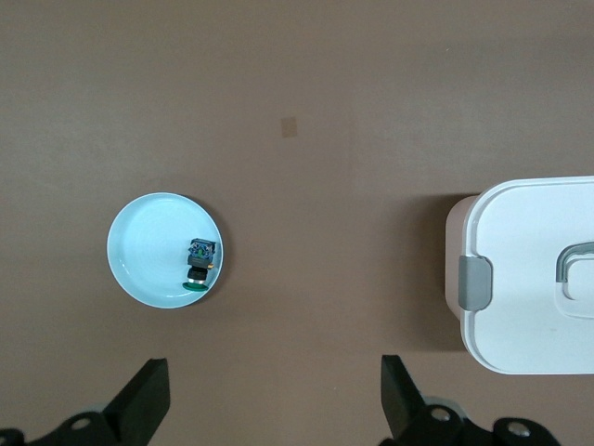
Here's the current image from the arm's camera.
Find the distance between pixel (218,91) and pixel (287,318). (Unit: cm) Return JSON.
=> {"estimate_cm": 37.5}
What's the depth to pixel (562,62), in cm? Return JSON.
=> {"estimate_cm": 53.4}
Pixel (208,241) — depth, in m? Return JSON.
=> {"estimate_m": 0.575}
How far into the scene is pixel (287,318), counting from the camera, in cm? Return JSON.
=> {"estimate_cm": 58.9}
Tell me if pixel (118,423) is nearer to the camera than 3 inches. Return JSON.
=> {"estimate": false}
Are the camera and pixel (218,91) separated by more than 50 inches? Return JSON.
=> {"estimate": false}
